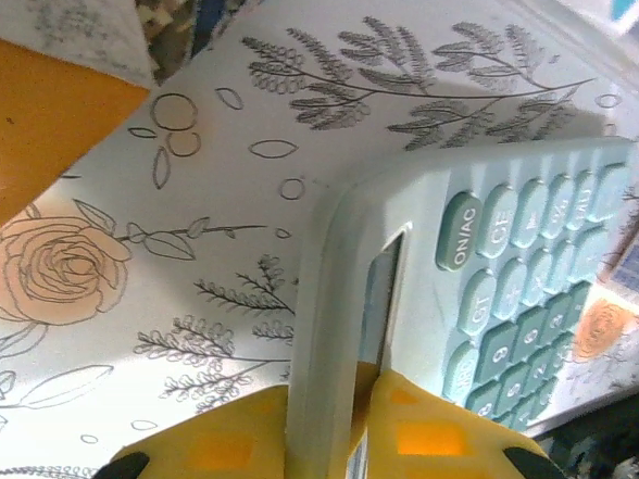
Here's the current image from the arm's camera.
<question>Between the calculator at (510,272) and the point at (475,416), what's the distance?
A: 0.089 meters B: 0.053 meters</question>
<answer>B</answer>
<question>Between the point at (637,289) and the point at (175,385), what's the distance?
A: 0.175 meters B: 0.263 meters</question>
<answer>A</answer>
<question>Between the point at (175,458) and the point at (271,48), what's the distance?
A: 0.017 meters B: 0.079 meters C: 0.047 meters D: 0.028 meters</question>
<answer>B</answer>
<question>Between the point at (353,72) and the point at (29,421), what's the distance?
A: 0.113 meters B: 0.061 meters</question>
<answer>A</answer>
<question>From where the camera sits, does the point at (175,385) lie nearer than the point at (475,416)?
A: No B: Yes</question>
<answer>A</answer>
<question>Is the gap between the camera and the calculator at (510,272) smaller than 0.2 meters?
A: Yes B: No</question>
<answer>A</answer>
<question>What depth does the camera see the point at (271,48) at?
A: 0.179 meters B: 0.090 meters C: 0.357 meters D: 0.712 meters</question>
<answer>B</answer>
